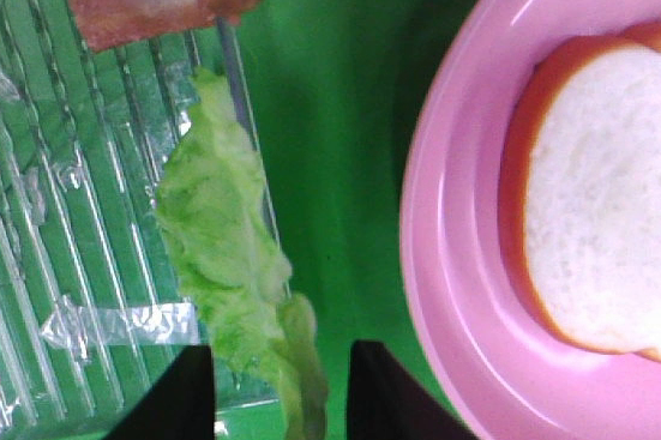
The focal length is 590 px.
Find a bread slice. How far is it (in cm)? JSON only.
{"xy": [582, 169], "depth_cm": 16.7}
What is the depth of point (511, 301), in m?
0.194
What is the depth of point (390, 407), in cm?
9.1
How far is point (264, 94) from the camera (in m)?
0.187
